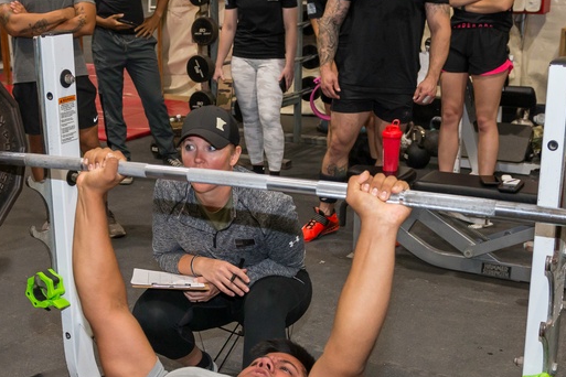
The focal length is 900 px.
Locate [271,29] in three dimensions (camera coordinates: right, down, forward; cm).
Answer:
(-6, -83, 473)

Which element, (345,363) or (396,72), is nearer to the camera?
(345,363)

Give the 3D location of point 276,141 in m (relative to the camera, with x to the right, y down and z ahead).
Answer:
(-0.04, -0.24, 4.71)

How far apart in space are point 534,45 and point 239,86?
2133 millimetres

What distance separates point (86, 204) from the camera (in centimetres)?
175

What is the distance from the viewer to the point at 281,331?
85.1 inches

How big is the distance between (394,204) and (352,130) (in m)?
2.51

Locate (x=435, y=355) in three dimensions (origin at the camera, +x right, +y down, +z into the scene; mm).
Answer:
(487, 536, 2872)

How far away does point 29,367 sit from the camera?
2.76 meters

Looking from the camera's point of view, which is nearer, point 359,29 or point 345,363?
point 345,363

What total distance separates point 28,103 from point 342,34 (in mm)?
1409

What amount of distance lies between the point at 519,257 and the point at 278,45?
1.73 metres

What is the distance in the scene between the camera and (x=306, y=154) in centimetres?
566

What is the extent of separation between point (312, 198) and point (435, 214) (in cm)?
112

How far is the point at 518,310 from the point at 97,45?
2.55m

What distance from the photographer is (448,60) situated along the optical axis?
13.7 feet

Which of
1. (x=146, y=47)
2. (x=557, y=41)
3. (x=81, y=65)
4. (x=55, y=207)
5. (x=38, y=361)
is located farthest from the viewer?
(x=557, y=41)

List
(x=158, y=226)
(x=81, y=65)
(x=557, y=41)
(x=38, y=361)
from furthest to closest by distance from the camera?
1. (x=557, y=41)
2. (x=81, y=65)
3. (x=38, y=361)
4. (x=158, y=226)

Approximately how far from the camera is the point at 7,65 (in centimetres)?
728

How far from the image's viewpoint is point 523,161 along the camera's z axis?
16.5 ft

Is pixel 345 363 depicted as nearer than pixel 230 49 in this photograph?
Yes

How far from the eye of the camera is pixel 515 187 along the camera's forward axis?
10.0 ft

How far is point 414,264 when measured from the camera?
374 centimetres
